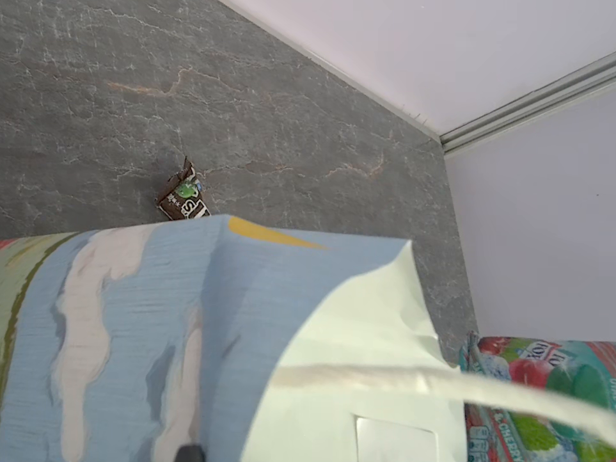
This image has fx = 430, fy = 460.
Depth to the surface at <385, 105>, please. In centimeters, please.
about 81.6 cm
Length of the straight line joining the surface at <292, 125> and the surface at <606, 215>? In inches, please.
about 20.5 in
